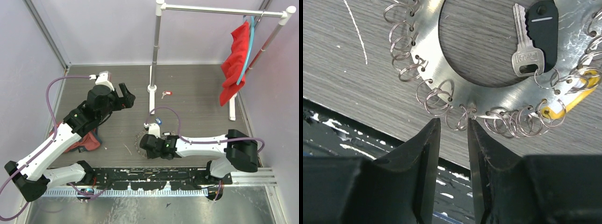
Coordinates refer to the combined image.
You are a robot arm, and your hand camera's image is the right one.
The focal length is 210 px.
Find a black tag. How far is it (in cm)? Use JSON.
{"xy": [544, 24], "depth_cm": 14.7}
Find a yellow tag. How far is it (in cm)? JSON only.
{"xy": [571, 97], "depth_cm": 15.8}
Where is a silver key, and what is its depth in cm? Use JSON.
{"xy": [527, 48], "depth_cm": 15.4}
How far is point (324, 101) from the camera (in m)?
0.21
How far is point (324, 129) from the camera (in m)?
0.22
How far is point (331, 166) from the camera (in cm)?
3.4
